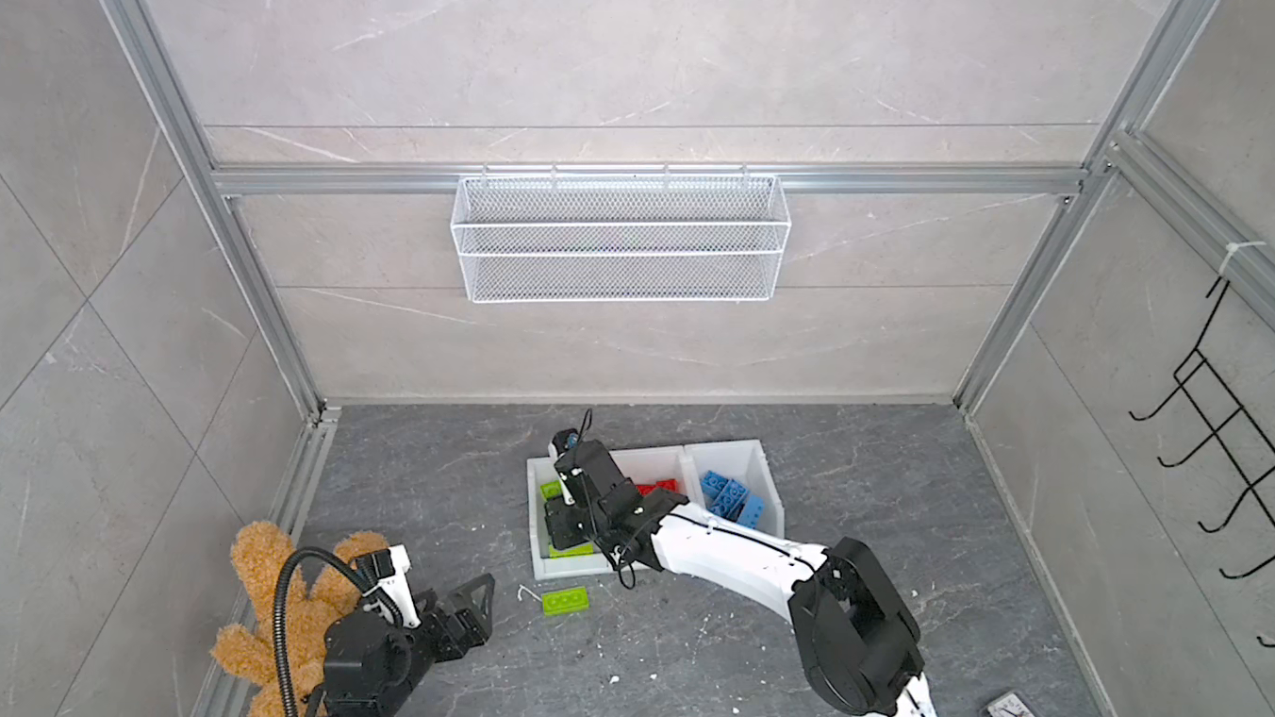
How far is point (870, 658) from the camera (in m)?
0.575
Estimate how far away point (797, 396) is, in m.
1.277
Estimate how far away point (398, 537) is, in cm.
104.6
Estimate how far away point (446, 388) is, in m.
1.254
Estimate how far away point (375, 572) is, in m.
0.724
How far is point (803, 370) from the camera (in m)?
1.229
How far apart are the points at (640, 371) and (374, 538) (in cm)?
53.6
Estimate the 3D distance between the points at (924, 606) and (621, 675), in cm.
44.5
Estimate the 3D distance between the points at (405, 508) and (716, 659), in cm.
53.0
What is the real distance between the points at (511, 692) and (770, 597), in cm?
43.4
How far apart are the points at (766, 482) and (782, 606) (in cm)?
45.0
